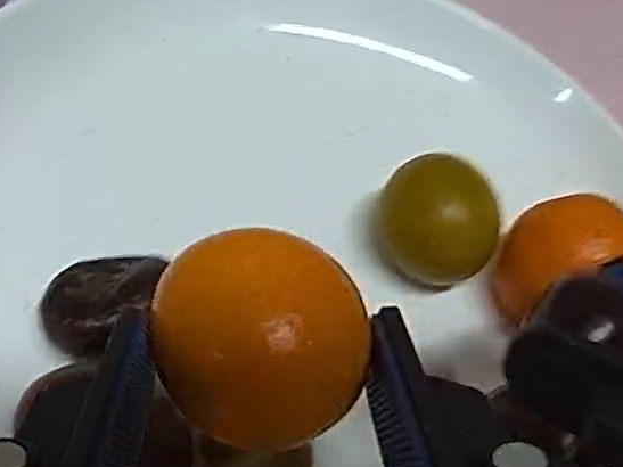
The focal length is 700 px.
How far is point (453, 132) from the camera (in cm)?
25.0
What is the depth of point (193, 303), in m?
0.107
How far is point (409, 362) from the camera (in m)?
0.101
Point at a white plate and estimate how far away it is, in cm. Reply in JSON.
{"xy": [154, 114], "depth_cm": 22.7}
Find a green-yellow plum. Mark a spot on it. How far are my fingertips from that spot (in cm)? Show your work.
Where the fingertips would meet: pixel (257, 339), depth ≈ 13.1 cm
Green-yellow plum: pixel (437, 219), depth ≈ 18.9 cm
Ahead = object depth - fingertip depth = 18.9 - 13.1 = 5.8 cm
Right of the fingertips ≈ 5.0 cm
Down from the fingertips ≈ -1.7 cm
Total distance = sqrt(ahead^2 + right^2 + down^2) = sqrt(5.8^2 + 5.0^2 + (-1.7)^2) = 7.8 cm
